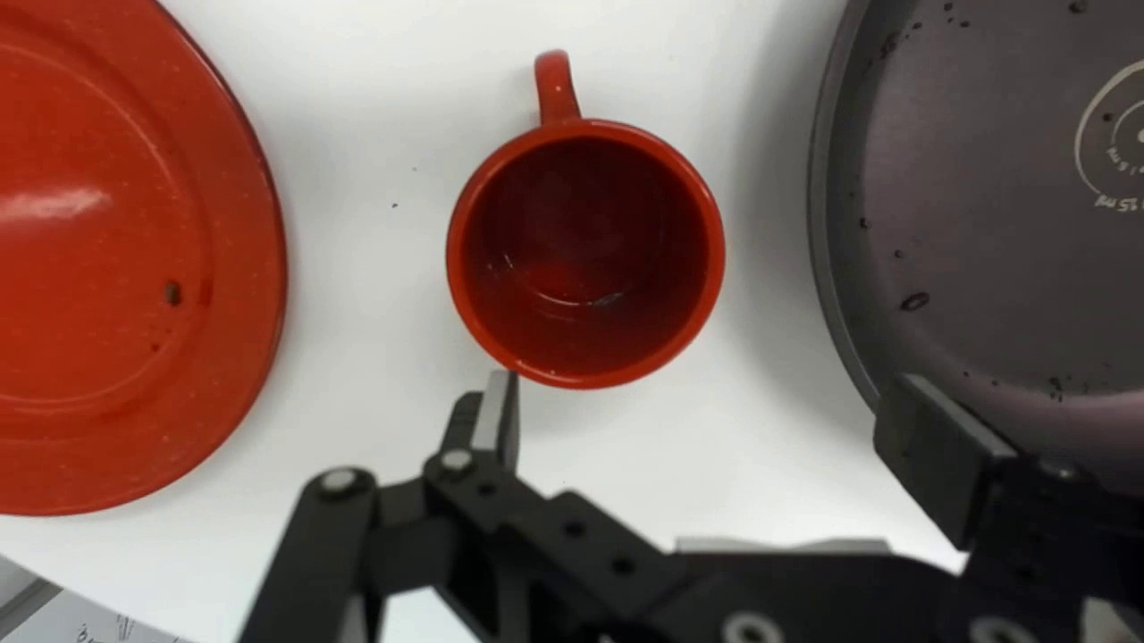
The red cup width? ~0.09m
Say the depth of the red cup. ~0.30m
